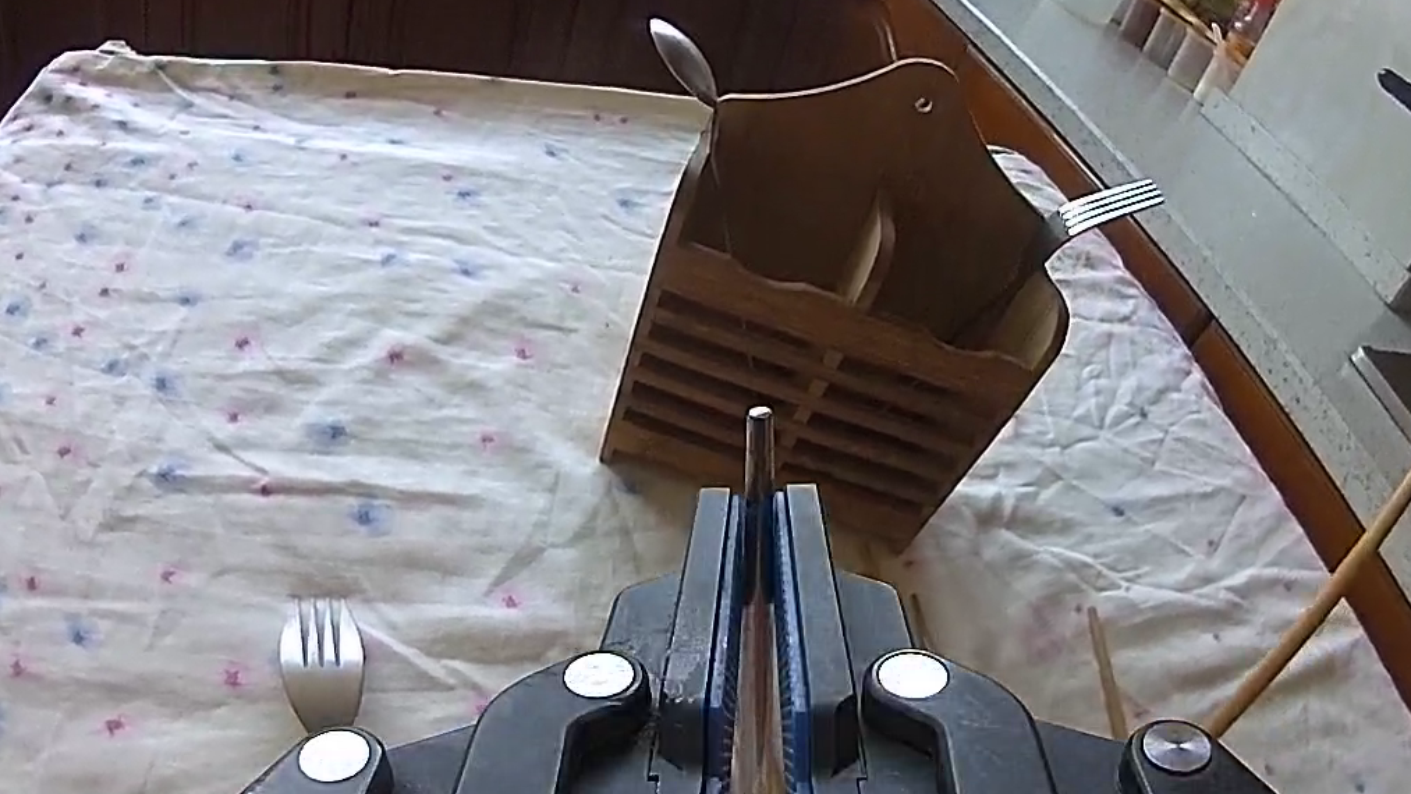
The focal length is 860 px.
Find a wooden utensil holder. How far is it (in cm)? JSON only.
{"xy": [885, 411], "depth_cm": 31.9}
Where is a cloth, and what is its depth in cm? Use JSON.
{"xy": [234, 341], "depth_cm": 32.4}
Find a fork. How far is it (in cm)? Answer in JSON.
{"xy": [319, 644], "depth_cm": 24.0}
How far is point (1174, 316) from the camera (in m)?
0.643
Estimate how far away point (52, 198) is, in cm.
33.8
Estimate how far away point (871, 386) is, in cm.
30.9
